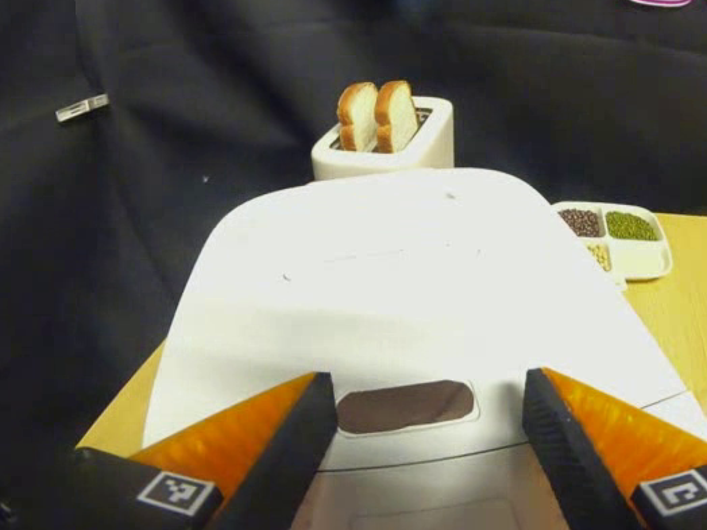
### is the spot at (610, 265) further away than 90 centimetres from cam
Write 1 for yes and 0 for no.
0

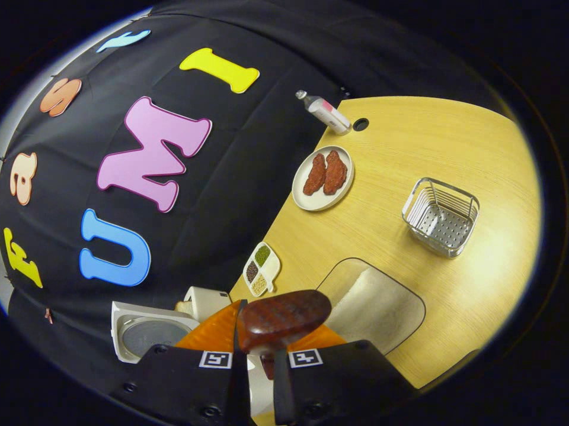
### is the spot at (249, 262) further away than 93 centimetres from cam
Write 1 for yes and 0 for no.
0

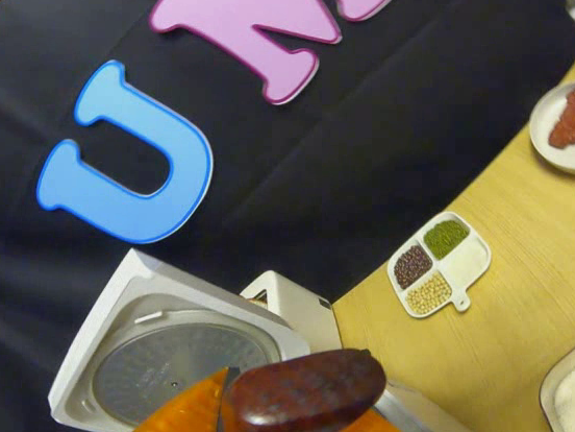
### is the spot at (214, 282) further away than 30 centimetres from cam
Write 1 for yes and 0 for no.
1

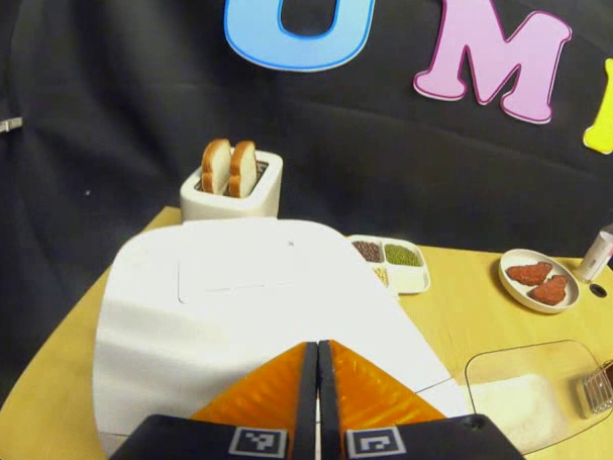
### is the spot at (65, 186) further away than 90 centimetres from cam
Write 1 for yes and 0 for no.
0

